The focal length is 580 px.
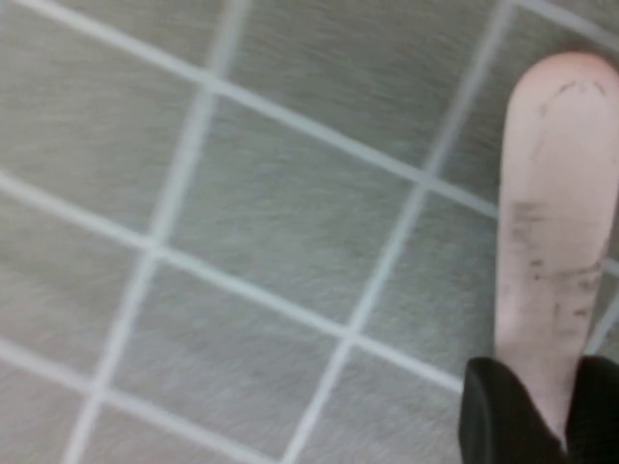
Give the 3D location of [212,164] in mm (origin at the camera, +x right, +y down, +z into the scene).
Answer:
(-20, -17, 125)

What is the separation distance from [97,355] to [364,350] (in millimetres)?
62

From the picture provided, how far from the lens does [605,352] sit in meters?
0.13

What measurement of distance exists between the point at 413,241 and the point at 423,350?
0.03m

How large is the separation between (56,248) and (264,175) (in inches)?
1.96

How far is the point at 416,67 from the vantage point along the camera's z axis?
11.9cm

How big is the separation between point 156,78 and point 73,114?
1.9cm

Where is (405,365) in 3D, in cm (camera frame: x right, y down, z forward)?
(2.2, 2.8, 13.4)

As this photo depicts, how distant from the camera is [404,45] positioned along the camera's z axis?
0.12 metres

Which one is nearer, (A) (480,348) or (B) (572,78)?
(B) (572,78)

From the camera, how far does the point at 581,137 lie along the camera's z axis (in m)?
0.10

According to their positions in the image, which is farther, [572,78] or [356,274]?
[356,274]

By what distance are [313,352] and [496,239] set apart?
0.156ft

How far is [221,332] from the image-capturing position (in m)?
0.14

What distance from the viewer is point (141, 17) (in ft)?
0.39

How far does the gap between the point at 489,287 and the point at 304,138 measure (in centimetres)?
5.2

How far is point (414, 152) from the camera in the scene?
123 millimetres

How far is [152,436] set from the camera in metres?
0.14

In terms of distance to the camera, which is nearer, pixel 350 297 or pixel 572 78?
pixel 572 78

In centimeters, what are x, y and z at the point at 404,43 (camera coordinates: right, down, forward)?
(1.9, -4.0, 11.8)

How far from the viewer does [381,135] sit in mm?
122
